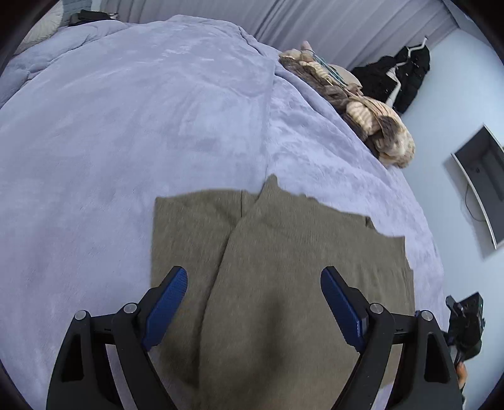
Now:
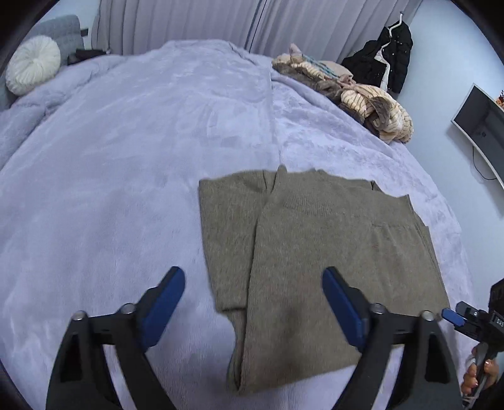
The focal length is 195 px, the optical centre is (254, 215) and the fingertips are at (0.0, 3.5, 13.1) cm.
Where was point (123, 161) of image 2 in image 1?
[66, 161]
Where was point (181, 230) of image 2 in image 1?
[124, 269]
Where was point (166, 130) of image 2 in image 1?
[129, 121]
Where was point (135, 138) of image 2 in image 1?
[87, 129]
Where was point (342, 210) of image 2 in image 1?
[327, 245]
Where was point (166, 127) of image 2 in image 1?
[129, 118]
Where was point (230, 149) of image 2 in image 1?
[205, 156]
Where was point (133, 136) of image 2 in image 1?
[86, 126]
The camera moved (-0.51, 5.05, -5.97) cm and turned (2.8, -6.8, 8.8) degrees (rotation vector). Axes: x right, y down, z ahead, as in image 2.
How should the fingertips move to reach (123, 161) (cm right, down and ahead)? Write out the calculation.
In image 1: (66, 161)
Lens distortion: too large to triangulate
Estimated depth ≈ 20.6 cm
Right of the camera ≈ -17.0 cm
Down from the camera ≈ -7.1 cm
Offset = (right, down, depth) − fingertips = (-17.0, -7.1, 20.6) − (0.0, 3.5, 13.1) = (-17.0, -10.6, 7.5) cm
Would the fingertips close on that exact spot? no
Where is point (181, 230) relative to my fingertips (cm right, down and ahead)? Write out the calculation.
In image 1: (124, 269)
Lens distortion: too large to triangulate
Estimated depth ≈ 19.6 cm
Right of the camera ≈ -7.7 cm
Down from the camera ≈ 1.5 cm
Offset = (right, down, depth) − fingertips = (-7.7, 1.5, 19.6) − (0.0, 3.5, 13.1) = (-7.7, -2.0, 6.5) cm
Would the fingertips close on that exact spot? no
